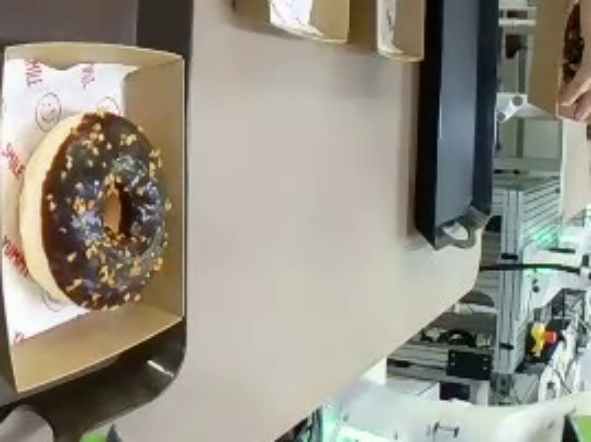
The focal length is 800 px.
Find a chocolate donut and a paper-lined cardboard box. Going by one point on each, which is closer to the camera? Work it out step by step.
Chocolate donut: pixel (95, 205), depth ≈ 34.9 cm
Paper-lined cardboard box: pixel (266, 7), depth ≈ 50.9 cm
Compare the depths: 34.9 < 50.9
Answer: chocolate donut
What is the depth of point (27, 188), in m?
0.332
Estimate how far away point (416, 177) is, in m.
0.891
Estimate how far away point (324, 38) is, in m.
0.630
